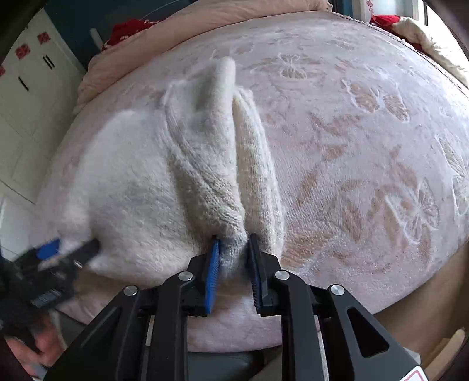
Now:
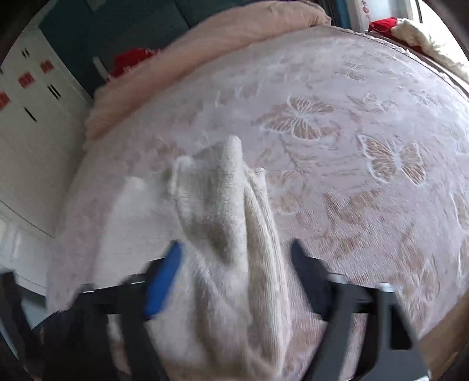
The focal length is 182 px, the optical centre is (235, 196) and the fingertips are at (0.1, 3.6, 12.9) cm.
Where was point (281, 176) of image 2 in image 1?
[268, 100]
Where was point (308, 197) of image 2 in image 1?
[293, 114]
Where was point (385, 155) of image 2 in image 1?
[368, 96]
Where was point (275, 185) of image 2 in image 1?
[261, 105]
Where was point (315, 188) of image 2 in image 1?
[299, 108]
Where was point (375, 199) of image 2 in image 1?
[359, 121]
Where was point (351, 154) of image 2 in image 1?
[335, 90]
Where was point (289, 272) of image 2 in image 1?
[276, 169]
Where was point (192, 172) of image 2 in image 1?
[185, 86]
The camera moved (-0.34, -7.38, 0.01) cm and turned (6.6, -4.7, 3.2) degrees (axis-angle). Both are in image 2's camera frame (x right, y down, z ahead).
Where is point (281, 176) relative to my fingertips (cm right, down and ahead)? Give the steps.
Match in image 1: (268, 100)
Lens distortion: too large to triangulate
Estimated depth: about 21.0 cm
Right of the camera: about 5.5 cm
Down from the camera: about -2.3 cm
From the fingertips = (right, down, depth) - fingertips = (5.5, -2.3, 21.0) - (0.1, 3.6, 12.9) = (5.4, -5.9, 8.1) cm
Would closing now pinch that exact spot? no
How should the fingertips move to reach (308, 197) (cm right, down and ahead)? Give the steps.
Match in image 1: (293, 114)
Lens distortion: too large to triangulate
Estimated depth: about 17.9 cm
Right of the camera: about 7.6 cm
Down from the camera: about 0.1 cm
From the fingertips = (right, down, depth) - fingertips = (7.6, 0.1, 17.9) - (0.1, 3.6, 12.9) = (7.5, -3.5, 5.0) cm
Would closing now pinch that exact spot? no
